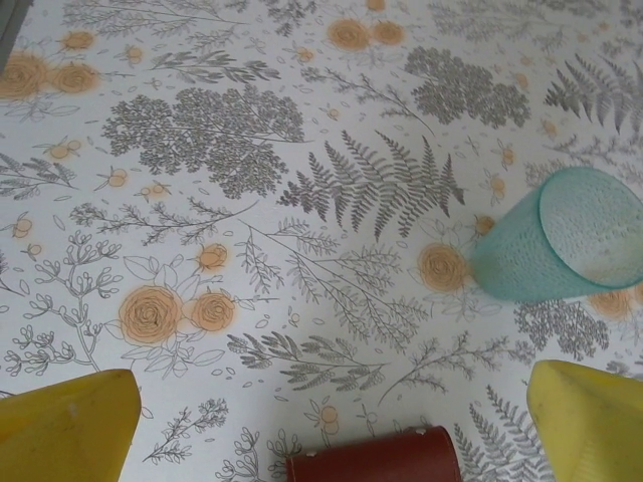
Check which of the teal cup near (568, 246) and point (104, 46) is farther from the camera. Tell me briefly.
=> Point (104, 46) is more distant.
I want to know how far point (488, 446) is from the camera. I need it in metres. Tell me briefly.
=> 0.269 m, roughly.
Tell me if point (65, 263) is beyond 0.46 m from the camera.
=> No.
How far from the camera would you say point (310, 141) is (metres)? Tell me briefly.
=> 0.328 m, roughly.
